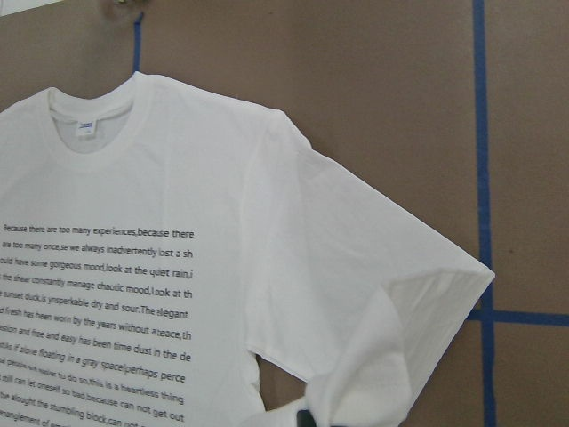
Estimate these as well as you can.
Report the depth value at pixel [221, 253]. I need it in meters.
0.458 m
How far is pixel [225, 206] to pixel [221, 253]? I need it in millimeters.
52 mm
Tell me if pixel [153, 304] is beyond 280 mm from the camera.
yes
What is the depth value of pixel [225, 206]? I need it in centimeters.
46.3 cm
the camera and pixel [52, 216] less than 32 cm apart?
no
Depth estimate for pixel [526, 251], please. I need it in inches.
14.2 in
